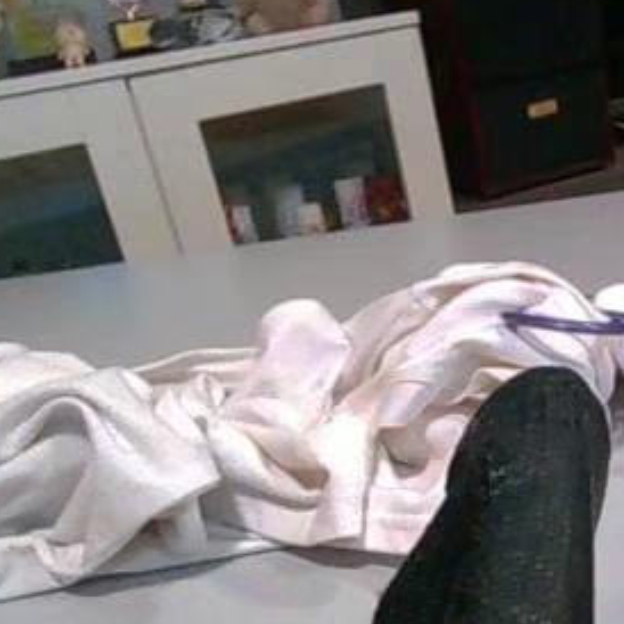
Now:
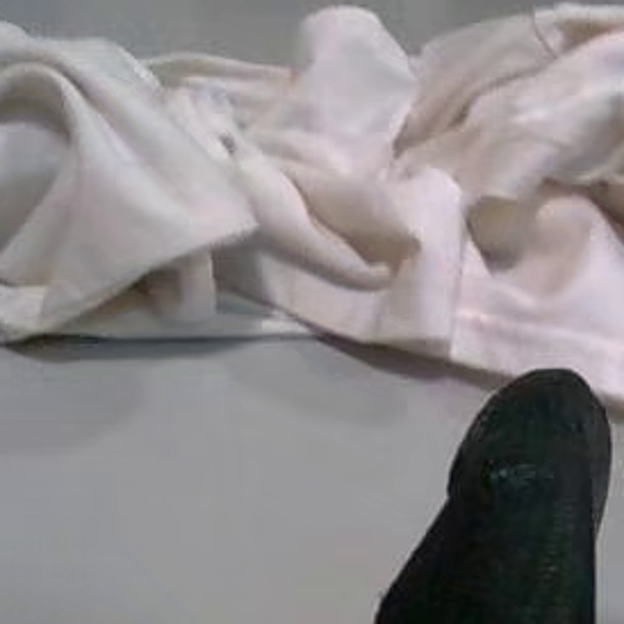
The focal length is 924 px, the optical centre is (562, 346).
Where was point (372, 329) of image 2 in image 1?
[310, 536]
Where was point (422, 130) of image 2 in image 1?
[355, 380]
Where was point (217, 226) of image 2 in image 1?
[188, 484]
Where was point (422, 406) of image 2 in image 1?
[349, 588]
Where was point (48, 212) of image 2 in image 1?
[81, 492]
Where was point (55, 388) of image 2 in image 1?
[96, 615]
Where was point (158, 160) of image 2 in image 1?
[147, 445]
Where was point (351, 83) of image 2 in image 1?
[299, 355]
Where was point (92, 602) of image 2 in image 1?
out of view
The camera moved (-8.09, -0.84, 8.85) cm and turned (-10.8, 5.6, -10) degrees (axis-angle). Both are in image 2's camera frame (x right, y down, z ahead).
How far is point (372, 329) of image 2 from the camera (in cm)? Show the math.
Match in image 1: (310, 536)
Lens distortion: small
With the camera's turn undone = (310, 536) rotated by (10.8, -5.6, 10) degrees = (200, 308)
Shift in x = 200 − 372 = -172 px
Pixels from centre = 200 − 562 = -362 px
Depth = (focal length × move right − pixels from centre × move ahead) ÷ shift = (924 × (-8.09) − (-362) × 8.85) ÷ (-172) = (-7475.16 − (-3203.7)) ÷ (-172) = -4271.46 ÷ (-172) = 24.8 cm
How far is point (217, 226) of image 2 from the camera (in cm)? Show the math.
Match in image 1: (188, 484)
Lens distortion: small
With the camera's turn undone = (188, 484) rotated by (10.8, -5.6, 10) degrees = (76, 234)
Shift in x = 76 − 217 = -141 px
Pixels from centre = 76 − 562 = -486 px
Depth = (focal length × move right − pixels from centre × move ahead) ÷ shift = (924 × (-8.09) − (-486) × 8.85) ÷ (-141) = (-7475.16 − (-4301.1)) ÷ (-141) = -3174.06 ÷ (-141) = 22.5 cm
